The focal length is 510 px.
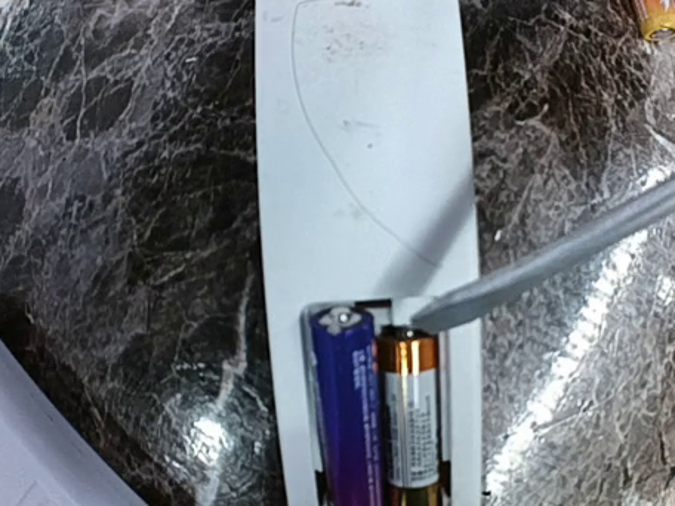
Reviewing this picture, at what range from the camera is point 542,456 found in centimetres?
10.0

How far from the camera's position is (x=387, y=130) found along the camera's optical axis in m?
0.08

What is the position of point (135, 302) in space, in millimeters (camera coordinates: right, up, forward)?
(-44, -10, 105)

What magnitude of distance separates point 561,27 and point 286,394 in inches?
3.90

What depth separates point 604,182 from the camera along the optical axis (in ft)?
0.33

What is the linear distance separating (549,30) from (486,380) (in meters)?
0.08

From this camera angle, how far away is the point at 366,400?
3.09 inches

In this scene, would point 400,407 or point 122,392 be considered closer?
point 400,407

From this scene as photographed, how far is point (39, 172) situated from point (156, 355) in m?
0.05

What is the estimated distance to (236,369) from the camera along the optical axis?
4.07 inches

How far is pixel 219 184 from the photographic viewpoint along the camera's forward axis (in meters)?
0.10

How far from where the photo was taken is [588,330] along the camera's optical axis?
100mm

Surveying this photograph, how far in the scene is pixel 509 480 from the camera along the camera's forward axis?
0.10 m

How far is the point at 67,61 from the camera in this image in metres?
0.11

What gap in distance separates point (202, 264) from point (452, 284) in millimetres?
53

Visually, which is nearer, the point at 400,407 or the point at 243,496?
the point at 400,407

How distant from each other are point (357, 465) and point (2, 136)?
0.11 m

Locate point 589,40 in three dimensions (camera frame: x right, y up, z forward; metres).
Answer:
(0.058, 0.051, 0.102)

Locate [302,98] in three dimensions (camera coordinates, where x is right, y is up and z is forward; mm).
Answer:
(-6, 25, 80)

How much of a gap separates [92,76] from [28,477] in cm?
9.1
